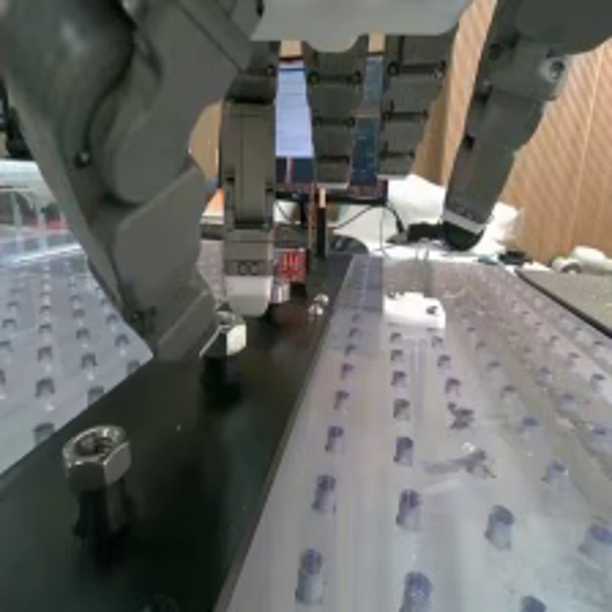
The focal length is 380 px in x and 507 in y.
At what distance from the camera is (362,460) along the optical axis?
0.120 metres

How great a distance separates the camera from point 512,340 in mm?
221

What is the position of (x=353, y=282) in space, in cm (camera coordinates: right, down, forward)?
(3.8, -1.4, 32.6)

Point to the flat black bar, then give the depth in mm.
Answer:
(187, 512), 88 mm

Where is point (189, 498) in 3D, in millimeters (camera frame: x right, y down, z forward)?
(-30, 36, 92)

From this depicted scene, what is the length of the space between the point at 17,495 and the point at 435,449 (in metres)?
0.119

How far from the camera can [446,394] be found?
0.522ft

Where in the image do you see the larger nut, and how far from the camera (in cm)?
(225, 337), 13.9 cm

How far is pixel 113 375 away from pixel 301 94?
1054 mm

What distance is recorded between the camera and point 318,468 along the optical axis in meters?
0.115

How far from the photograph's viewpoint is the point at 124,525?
0.275ft

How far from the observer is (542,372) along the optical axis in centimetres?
18.3

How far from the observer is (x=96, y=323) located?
21.7cm

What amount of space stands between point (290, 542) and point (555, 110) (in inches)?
107.35

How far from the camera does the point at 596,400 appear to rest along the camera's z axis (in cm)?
16.0

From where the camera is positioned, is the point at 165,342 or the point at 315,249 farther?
the point at 315,249

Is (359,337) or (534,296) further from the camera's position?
(534,296)

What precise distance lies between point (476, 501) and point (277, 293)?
12.7cm

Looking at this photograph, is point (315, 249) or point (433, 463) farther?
point (315, 249)
